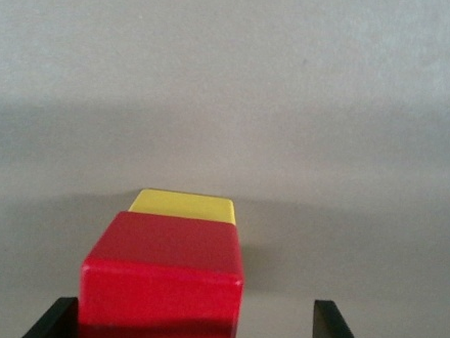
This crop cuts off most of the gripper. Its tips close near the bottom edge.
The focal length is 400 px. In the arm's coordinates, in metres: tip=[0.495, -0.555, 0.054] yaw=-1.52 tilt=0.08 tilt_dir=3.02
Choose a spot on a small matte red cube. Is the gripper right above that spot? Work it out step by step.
Small matte red cube: at (162, 320)
Spot straight below the gripper: (197, 324)
Error right in the picture ≈ -0.009 m
Error up in the picture ≈ 0.019 m
Picture right, in the arm's axes = (cos(yaw), sin(yaw)) = (cos(-1.52), sin(-1.52)) = (0.051, -0.999)
Picture up, in the arm's axes = (-sin(yaw), cos(yaw)) = (0.999, 0.051)
Move = error right × picture right + error up × picture up = -0.009 × (0.051, -0.999) + 0.019 × (0.999, 0.051) = (0.019, 0.010) m
New position = tip + move = (0.495, -0.555) + (0.019, 0.010) = (0.514, -0.545) m
Distance to move = √(0.019² + 0.010²) = 0.021 m
Lined up (within 0.02 m)? 0.021 ≥ 0.02, so no
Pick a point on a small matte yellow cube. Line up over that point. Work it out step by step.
Small matte yellow cube: at (184, 205)
Spot straight below the gripper: (197, 324)
Error right in the picture ≈ -0.008 m
Error up in the picture ≈ 0.041 m
Picture right, in the arm's axes = (cos(yaw), sin(yaw)) = (cos(-1.52), sin(-1.52)) = (0.051, -0.999)
Picture up, in the arm's axes = (-sin(yaw), cos(yaw)) = (0.999, 0.051)
Move = error right × picture right + error up × picture up = -0.008 × (0.051, -0.999) + 0.041 × (0.999, 0.051) = (0.041, 0.010) m
New position = tip + move = (0.495, -0.555) + (0.041, 0.010) = (0.536, -0.545) m
Distance to move = √(0.041² + 0.010²) = 0.042 m
Lined up to begin with (within 0.02 m)? 0.042 ≥ 0.02, so no
